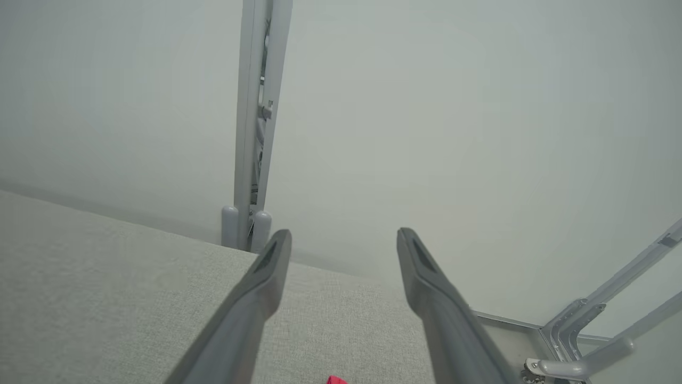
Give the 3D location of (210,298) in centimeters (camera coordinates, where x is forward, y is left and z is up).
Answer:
(28.5, 14.0, -11.7)

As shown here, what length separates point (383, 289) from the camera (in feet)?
1.228

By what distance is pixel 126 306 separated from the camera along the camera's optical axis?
0.250 metres

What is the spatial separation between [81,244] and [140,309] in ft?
0.419

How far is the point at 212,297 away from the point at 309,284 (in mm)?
117

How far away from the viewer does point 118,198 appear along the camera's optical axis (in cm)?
59.6

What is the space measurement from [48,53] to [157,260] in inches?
18.09

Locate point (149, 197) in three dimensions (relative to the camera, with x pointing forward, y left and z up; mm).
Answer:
(587, 427, -12)

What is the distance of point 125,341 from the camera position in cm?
22.5

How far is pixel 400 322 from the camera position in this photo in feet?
1.093

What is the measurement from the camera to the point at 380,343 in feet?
0.981

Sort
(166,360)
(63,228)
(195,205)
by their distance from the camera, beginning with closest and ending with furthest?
(166,360) < (63,228) < (195,205)

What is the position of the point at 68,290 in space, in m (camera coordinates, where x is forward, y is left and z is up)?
(0.245, 0.265, -0.097)

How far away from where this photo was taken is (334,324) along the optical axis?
0.995 feet

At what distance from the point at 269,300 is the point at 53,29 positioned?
650mm

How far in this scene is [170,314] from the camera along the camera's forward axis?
257 mm

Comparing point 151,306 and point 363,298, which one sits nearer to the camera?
point 151,306

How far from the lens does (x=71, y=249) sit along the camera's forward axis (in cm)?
28.5

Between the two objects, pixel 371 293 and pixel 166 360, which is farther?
pixel 371 293

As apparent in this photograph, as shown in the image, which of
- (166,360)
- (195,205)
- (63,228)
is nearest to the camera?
(166,360)

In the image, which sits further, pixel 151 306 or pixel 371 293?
pixel 371 293

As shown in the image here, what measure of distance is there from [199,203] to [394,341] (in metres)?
0.508

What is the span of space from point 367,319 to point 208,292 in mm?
191
